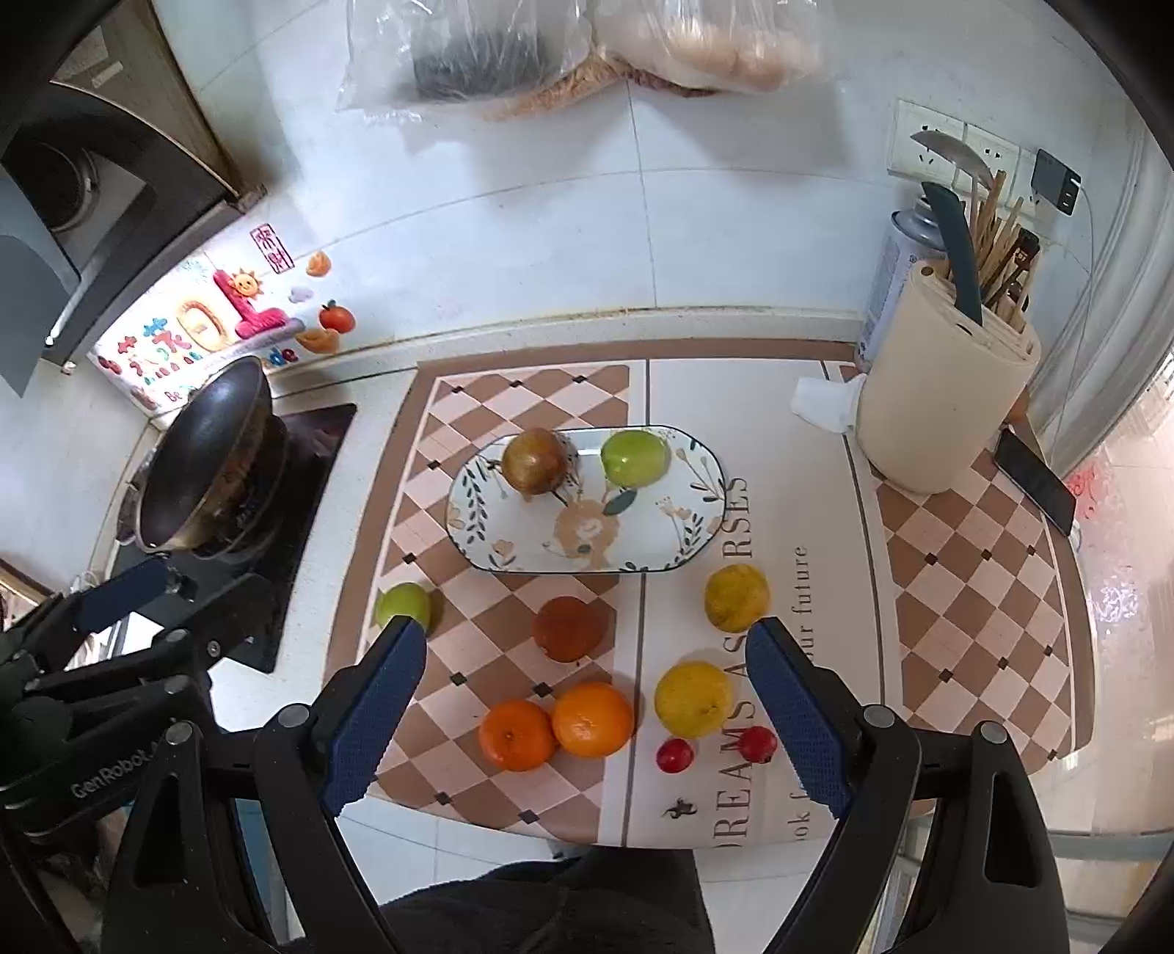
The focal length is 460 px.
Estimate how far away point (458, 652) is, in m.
0.409
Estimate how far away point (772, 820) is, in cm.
28.4
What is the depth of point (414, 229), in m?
0.433
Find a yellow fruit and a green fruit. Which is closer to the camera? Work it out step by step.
Yellow fruit: at (695, 693), depth ≈ 30.0 cm
Green fruit: at (633, 459), depth ≈ 41.7 cm
Comparison: 30.0 < 41.7
Answer: yellow fruit
